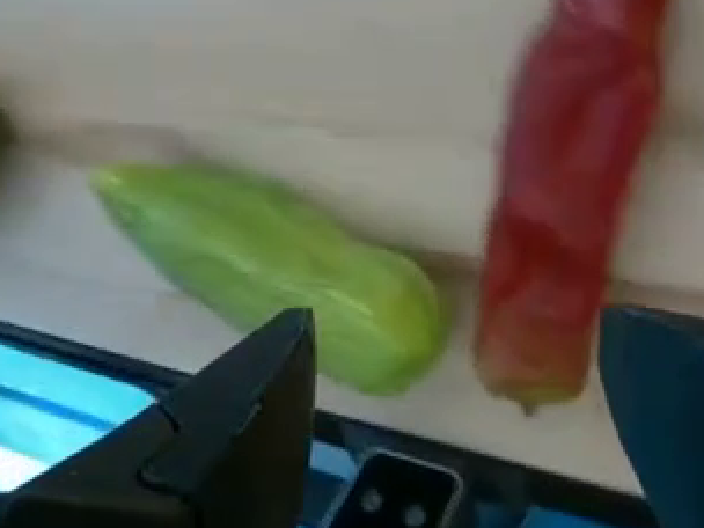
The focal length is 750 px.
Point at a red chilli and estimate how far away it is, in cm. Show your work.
Position in the image: (577, 170)
Opposite edges: (500, 144), (630, 180)
Size in pixels = sqrt((630 - 500)^2 + (180 - 144)^2) = 135 px
Real size ≈ 3.1 cm
Depth = focal length * real size / size in pixels = 750 * 3.1 / 135 = 17.2 cm
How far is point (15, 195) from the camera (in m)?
0.336
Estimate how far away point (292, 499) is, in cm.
8.8
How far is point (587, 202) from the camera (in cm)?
16.9
